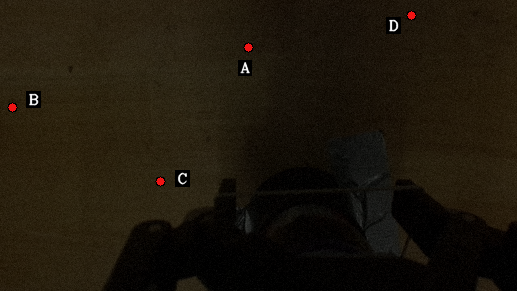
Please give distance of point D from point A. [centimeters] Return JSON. {"value_cm": 14.1}
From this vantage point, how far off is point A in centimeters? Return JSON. {"value_cm": 26.4}
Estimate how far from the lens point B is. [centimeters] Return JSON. {"value_cm": 28.6}
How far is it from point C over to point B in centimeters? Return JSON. {"value_cm": 16.1}
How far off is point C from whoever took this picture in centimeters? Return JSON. {"value_cm": 28.2}
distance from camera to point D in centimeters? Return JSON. {"value_cm": 25.2}
